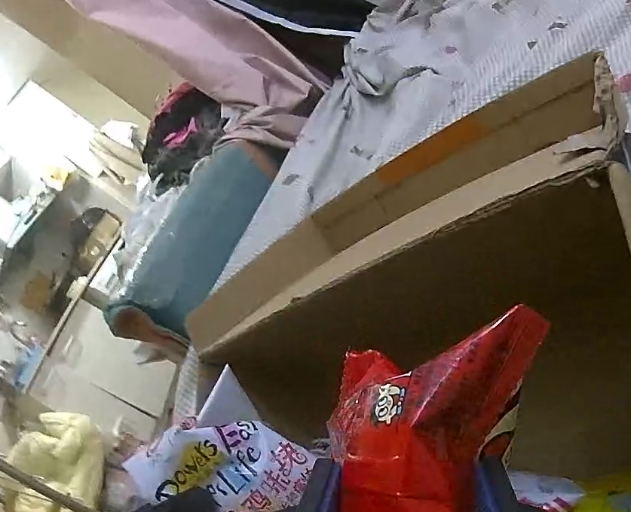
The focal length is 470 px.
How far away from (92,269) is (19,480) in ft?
5.852

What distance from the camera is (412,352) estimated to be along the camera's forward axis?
279 mm

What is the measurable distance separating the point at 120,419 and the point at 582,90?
2.602 m

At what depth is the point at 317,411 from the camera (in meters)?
0.346

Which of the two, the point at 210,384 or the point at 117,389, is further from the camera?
the point at 117,389

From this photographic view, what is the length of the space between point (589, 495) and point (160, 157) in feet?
3.412

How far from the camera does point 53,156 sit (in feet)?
9.211

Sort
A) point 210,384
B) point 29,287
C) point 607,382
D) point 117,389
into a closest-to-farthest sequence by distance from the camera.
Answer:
point 607,382 < point 210,384 < point 117,389 < point 29,287

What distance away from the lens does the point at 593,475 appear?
16.6 cm

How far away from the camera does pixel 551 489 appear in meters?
0.145

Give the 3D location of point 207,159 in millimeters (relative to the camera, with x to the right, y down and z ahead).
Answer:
(-211, -191, 876)

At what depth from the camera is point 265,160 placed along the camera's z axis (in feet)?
3.046

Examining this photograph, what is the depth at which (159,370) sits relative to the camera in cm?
265.6

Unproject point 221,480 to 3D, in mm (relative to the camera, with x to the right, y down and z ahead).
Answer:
(-52, 110, 213)

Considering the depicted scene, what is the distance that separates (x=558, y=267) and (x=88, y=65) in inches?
76.18

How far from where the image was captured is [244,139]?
36.15 inches

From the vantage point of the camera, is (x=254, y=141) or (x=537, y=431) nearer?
(x=537, y=431)

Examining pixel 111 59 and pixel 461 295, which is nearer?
pixel 461 295

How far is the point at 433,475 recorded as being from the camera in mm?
95

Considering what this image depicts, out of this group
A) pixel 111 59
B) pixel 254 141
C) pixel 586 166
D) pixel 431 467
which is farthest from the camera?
pixel 111 59

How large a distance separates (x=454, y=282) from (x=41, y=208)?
3.243 m

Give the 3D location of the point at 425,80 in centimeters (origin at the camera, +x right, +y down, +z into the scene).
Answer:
(16.1, -28.7, 69.7)

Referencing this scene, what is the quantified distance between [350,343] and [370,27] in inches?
43.71
